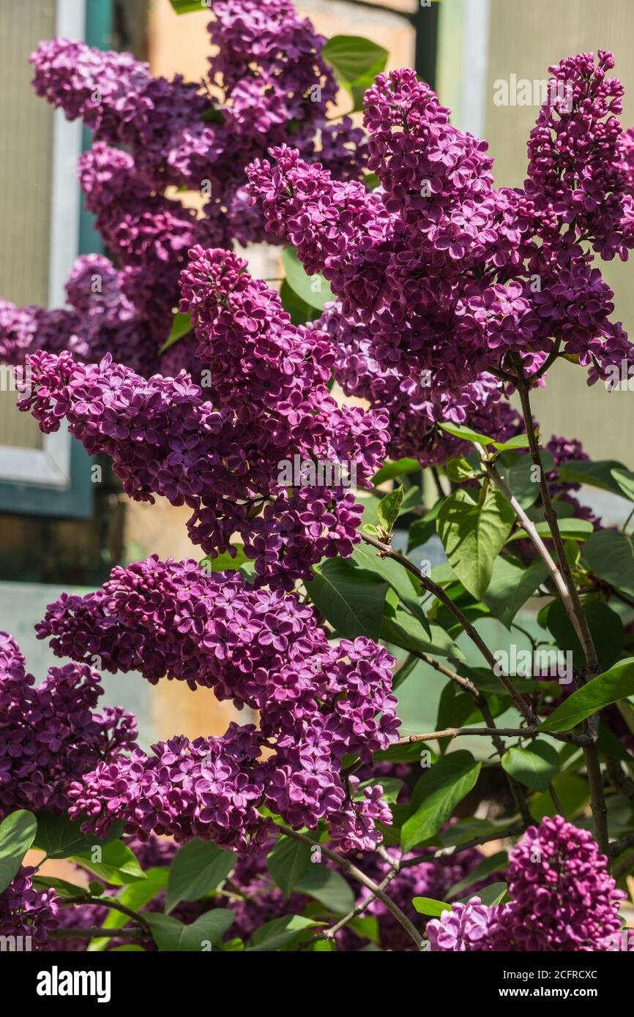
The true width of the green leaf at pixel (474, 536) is 4.2 centimetres.
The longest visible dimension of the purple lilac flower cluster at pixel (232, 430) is 19.9 centimetres.
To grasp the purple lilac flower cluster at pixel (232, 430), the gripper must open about 11.7 centimetres.
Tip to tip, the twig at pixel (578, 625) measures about 28.0 centimetres.
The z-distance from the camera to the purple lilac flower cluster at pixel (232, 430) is 100.3 centimetres.
